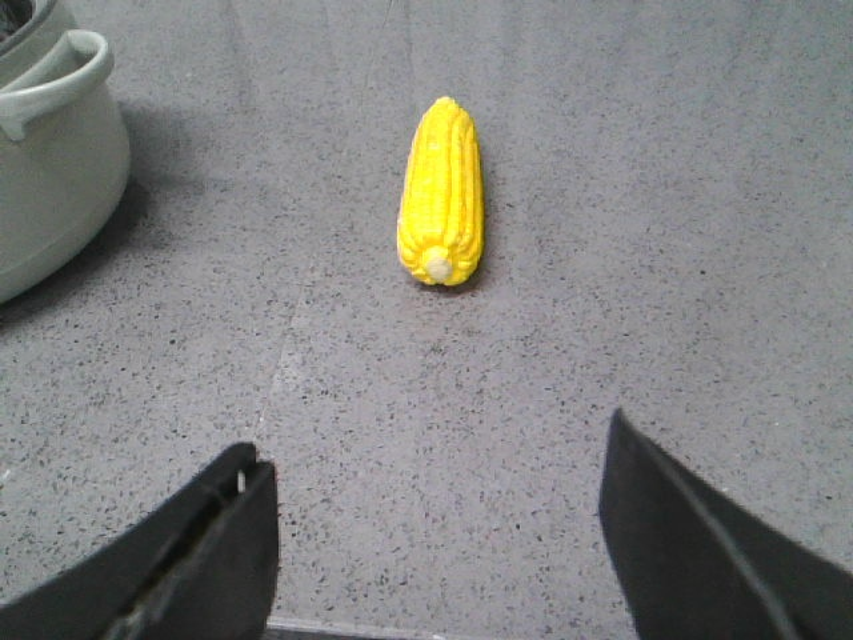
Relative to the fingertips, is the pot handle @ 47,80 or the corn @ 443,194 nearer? The corn
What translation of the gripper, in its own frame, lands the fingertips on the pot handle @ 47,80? Left: 19.3 cm, up: 5.9 cm and forward: 25.0 cm
